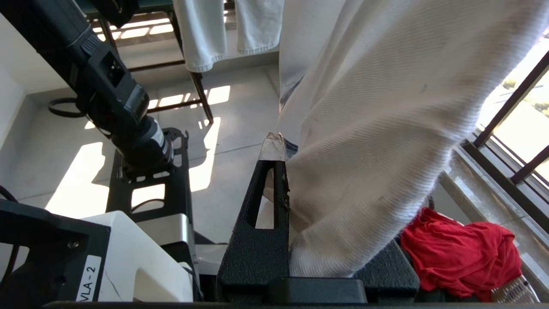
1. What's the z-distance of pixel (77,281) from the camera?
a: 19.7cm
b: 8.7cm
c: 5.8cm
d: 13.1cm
a
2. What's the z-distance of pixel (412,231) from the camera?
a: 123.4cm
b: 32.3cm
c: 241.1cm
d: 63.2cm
d
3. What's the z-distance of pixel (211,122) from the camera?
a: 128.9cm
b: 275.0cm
a
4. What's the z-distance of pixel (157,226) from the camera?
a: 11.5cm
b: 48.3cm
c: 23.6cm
b
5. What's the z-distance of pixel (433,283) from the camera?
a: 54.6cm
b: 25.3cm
a
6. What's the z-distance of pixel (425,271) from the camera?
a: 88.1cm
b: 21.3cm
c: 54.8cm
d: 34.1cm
c
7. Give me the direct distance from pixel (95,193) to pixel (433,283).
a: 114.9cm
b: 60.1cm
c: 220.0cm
a
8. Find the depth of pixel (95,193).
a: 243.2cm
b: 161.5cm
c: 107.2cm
c
